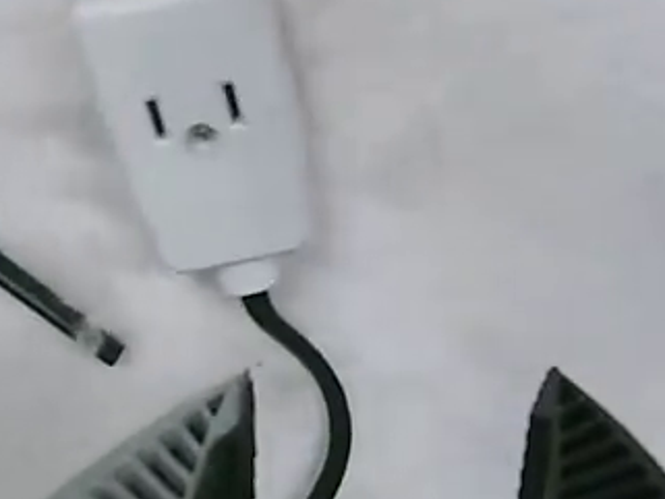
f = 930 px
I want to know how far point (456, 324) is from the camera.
I'd say 0.188 m.

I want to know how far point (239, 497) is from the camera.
I'd say 0.118 m.

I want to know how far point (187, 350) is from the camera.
I'd say 0.189 m.

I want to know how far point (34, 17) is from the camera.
I'd say 0.158 m.

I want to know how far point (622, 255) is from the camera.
I'd say 0.183 m.

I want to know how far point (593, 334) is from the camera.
I'd say 0.191 m.

